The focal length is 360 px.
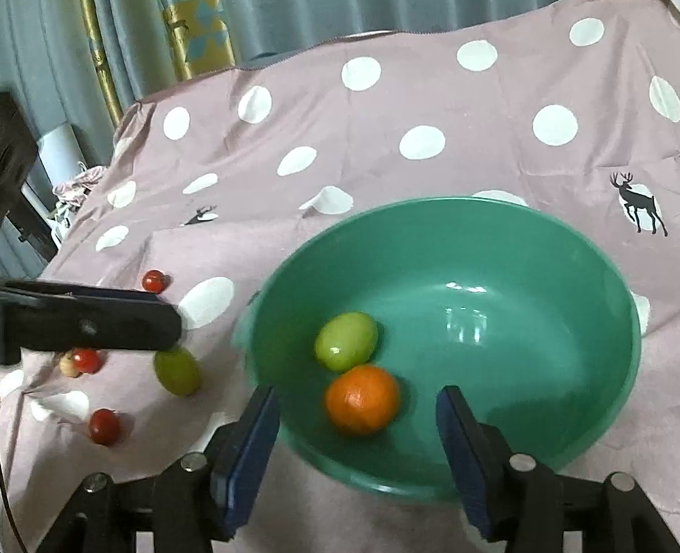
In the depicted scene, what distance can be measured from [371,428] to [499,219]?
0.163 meters

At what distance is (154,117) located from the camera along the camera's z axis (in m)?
0.651

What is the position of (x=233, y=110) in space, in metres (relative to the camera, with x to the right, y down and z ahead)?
(-0.205, -0.317, 0.605)

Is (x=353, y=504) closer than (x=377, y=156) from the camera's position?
Yes

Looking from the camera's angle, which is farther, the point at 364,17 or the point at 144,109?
the point at 364,17

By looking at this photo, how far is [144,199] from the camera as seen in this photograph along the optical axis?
2.059ft

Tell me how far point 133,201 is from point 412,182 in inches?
21.73

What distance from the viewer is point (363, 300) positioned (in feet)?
0.879

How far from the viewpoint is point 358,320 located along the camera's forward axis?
23.5 cm

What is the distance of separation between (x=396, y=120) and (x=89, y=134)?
1.248 m

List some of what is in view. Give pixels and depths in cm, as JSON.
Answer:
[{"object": "green fruit", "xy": [346, 341], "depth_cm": 22.6}]

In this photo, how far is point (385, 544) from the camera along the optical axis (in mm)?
141

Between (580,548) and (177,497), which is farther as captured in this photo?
(580,548)

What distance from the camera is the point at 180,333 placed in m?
0.122

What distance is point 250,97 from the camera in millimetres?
592

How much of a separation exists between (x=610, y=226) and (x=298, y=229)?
34.6cm

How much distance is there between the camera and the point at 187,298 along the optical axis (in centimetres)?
35.3

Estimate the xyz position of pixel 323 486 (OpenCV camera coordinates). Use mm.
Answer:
(-11, 117, 174)
